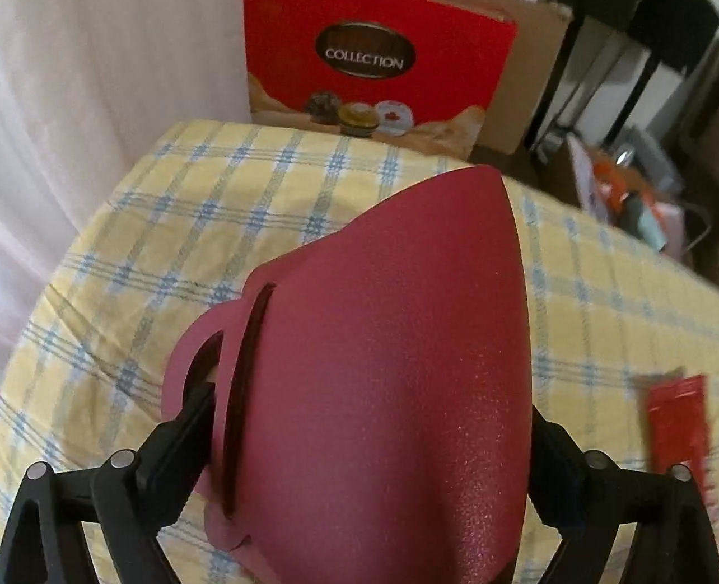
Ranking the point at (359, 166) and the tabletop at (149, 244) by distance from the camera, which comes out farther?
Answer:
The point at (359, 166) is deeper.
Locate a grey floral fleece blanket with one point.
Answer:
I don't see a grey floral fleece blanket.
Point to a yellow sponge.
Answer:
There isn't a yellow sponge in this view.
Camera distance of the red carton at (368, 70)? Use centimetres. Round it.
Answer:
Roughly 36 cm.
